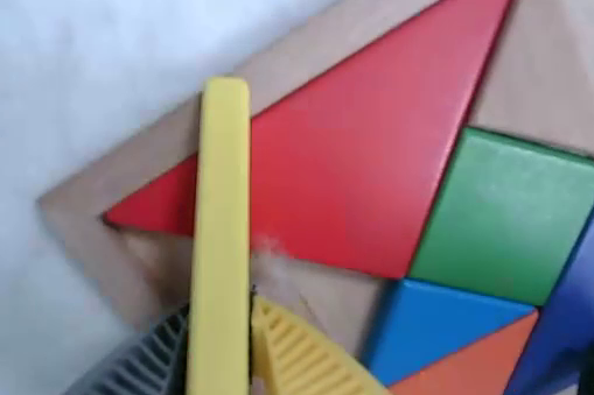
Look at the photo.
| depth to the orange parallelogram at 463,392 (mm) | 129 |
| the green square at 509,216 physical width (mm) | 33 |
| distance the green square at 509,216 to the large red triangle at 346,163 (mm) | 37 |
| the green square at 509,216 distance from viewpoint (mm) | 113 |
